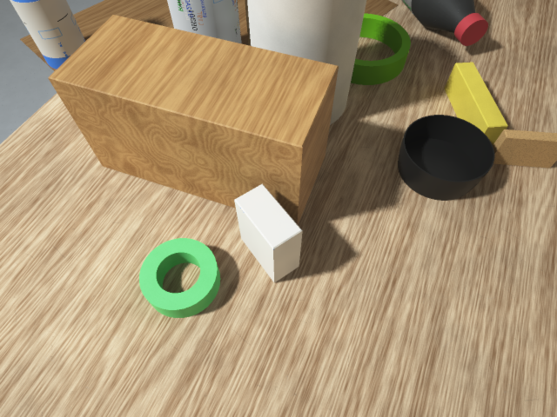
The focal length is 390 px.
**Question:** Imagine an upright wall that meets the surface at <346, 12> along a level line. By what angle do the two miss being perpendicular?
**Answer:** 90 deg.

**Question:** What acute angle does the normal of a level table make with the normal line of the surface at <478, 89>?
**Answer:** 0 deg.

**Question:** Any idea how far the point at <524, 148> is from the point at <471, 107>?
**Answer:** 0.060 meters.

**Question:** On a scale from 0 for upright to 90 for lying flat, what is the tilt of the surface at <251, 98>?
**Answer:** 90 deg.

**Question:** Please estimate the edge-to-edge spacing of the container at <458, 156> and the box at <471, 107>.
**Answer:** 0.007 meters.

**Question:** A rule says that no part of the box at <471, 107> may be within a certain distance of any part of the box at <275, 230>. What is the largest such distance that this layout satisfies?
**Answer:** 0.204 meters.

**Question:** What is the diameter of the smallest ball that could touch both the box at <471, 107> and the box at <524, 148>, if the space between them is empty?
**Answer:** 0.006 meters.

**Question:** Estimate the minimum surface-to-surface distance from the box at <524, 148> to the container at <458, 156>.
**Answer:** 0.012 meters.

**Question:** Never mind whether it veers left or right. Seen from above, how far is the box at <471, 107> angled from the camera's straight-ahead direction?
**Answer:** 4 deg.

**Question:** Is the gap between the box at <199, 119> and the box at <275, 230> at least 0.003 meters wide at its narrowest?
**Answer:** Yes.

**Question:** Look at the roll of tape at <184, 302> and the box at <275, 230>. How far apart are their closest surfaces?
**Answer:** 0.028 meters.

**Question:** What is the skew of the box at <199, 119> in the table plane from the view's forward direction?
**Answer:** 69 deg.

